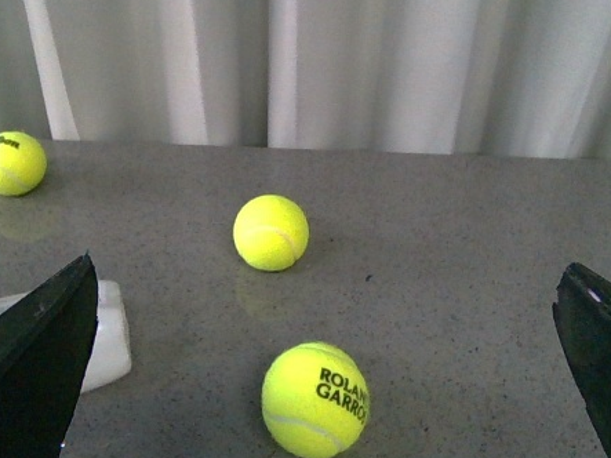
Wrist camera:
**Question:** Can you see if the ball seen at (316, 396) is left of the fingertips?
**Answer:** Nope

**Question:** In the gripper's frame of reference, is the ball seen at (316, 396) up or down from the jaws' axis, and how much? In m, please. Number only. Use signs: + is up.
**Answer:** -0.216

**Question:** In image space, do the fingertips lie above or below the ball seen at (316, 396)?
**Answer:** Above

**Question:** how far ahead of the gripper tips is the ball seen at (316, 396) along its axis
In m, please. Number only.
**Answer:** 0.130

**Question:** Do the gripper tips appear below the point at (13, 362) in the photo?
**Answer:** Nope

